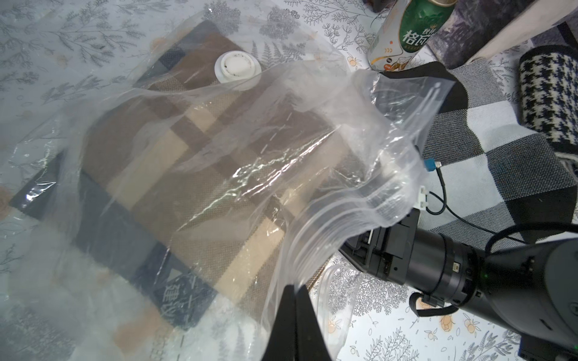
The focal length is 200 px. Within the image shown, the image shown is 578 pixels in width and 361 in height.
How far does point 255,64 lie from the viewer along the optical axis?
286mm

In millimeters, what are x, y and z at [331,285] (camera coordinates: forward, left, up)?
(265, -53, -130)

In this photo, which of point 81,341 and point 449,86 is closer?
point 81,341

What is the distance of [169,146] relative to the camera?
0.215 metres

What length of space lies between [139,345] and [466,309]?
32.6cm

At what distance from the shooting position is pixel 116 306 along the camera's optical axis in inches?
8.52

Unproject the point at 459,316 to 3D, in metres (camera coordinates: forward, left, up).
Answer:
(0.285, -0.238, -0.181)

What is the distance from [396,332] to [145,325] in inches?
11.91

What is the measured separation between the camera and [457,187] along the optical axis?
1.059ft

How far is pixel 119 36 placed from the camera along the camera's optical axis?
0.285 meters

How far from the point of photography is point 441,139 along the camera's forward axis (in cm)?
31.9

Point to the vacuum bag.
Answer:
[390,147]

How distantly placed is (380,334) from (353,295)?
0.056 metres

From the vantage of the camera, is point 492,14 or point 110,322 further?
point 492,14

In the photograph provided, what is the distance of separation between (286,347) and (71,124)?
0.343m

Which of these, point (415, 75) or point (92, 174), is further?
point (415, 75)

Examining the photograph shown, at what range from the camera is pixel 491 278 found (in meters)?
0.152

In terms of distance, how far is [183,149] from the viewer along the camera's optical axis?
0.710 ft
